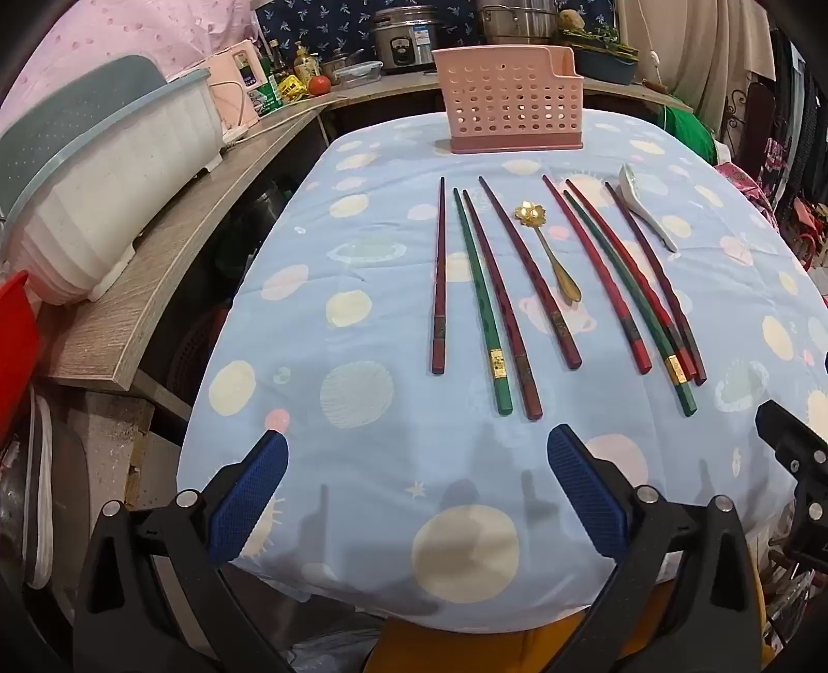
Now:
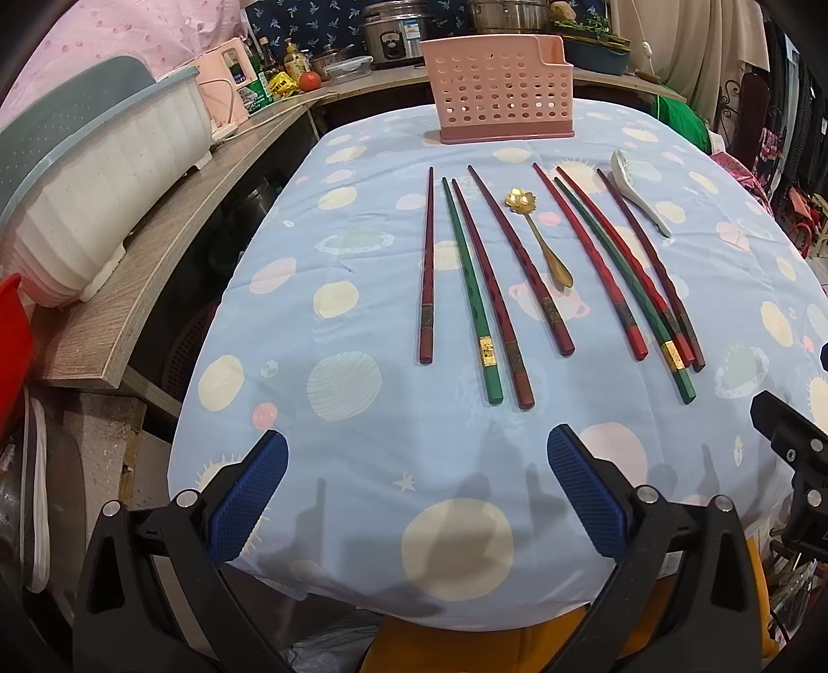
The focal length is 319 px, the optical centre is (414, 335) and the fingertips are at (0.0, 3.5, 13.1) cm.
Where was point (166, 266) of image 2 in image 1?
[178, 270]
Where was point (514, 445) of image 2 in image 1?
[521, 455]
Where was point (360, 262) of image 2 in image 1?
[372, 271]
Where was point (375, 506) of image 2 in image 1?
[386, 511]
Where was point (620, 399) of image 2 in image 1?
[624, 412]
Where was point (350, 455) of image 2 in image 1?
[361, 462]
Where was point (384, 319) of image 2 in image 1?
[396, 330]
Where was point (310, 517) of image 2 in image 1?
[314, 521]
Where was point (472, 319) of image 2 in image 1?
[483, 331]
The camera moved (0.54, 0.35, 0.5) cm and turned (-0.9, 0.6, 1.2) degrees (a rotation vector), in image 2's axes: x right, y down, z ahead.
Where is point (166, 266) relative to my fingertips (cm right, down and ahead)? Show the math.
In image 1: (178, 270)
Lens distortion: too large to triangulate
Estimated depth ~ 21.8 cm
Right of the camera ~ -22.4 cm
Down from the camera ~ -6.2 cm
From the fingertips = (right, down, depth) - fingertips = (-22.4, -6.2, 21.8) - (0.0, 3.5, 13.1) = (-22.4, -9.7, 8.7) cm
Between the fingers? no
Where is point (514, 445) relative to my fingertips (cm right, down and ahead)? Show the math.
In image 1: (521, 455)
Lens distortion: small
Without the rotation = (521, 455) rotated by (0.9, -0.6, -1.2) degrees = (519, 447)
Disparity in x = 519 - 514 = 5 px, too small to triangulate
Estimated depth ~ 14.6 cm
Right of the camera ~ 4.9 cm
Down from the camera ~ 5.5 cm
From the fingertips = (right, down, depth) - fingertips = (4.9, 5.5, 14.6) - (0.0, 3.5, 13.1) = (4.9, 2.0, 1.5) cm
Between the fingers? no
